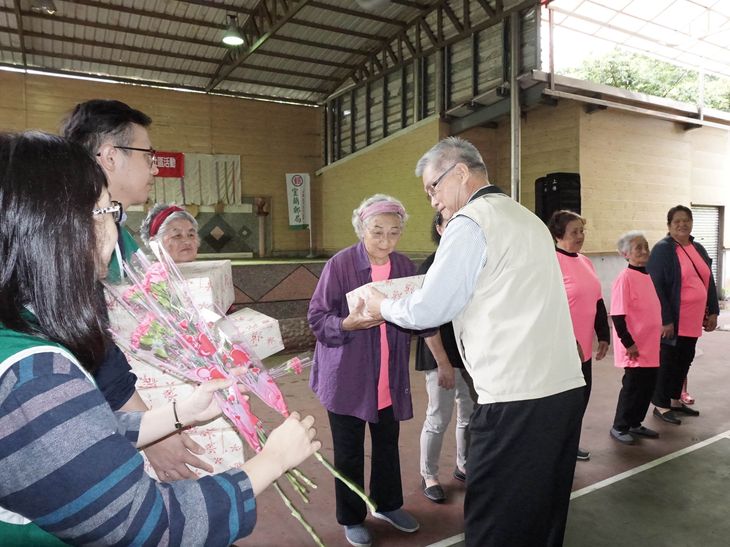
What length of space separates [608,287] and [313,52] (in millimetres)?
7925

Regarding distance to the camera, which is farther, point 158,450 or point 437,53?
point 437,53

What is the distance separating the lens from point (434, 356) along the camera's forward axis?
8.41ft

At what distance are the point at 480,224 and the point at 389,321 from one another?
487 mm

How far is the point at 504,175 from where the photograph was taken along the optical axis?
8.76 m

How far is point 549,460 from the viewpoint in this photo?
1.43 meters

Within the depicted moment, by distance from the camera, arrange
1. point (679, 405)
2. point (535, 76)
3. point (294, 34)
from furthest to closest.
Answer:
point (294, 34) → point (535, 76) → point (679, 405)

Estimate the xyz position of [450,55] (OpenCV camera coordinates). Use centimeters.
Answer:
(157, -402, 861)

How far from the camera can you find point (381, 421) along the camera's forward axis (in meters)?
2.21

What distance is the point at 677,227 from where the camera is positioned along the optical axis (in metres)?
3.54

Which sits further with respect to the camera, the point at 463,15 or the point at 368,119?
the point at 368,119

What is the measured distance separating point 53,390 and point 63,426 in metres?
0.05

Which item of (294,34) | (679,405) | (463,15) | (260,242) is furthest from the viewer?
(260,242)

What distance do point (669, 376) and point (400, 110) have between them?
7791 mm

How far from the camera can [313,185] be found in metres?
13.4

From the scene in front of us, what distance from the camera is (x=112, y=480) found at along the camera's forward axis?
60 cm

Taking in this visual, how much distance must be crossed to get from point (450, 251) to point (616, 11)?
31.6ft

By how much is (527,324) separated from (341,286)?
1033 mm

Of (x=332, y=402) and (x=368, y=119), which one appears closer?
(x=332, y=402)

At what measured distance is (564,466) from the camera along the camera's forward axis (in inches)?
59.4

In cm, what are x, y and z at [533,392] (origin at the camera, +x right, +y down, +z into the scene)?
(50, 36, 139)

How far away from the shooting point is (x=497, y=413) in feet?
4.65

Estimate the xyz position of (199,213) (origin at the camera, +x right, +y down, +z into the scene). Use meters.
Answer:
(-4.16, -1.52, 12.07)
